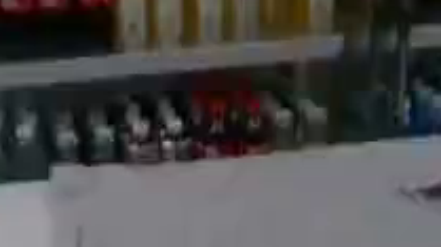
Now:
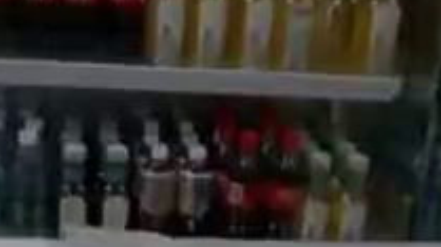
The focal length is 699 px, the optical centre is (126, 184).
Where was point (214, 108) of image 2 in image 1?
[187, 87]
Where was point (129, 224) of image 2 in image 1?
hidden
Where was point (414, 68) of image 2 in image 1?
[352, 25]
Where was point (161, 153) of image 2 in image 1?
[142, 128]
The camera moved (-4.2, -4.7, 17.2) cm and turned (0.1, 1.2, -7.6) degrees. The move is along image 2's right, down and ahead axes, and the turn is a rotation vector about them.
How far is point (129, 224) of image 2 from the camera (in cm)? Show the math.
Match in image 1: hidden, so can't triangulate
Estimated depth ≈ 125.9 cm
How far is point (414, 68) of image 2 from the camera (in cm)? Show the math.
Match in image 1: (352, 25)
Lens distortion: small
Corrected for the turn = (352, 25) rotated by (-0.1, -1.2, 7.6) degrees = (355, 57)
Disparity in x = 355 - 414 = -59 px
Pixels from centre = 355 - 126 = 229 px
Depth = (focal length × move right - pixels from centre × move ahead) / disparity = (699 × (-4.2) - 229 × 17.2) / (-59) = (-2935.8 - 3938.8) / (-59) = -6874.6 / (-59) = 116.5 cm
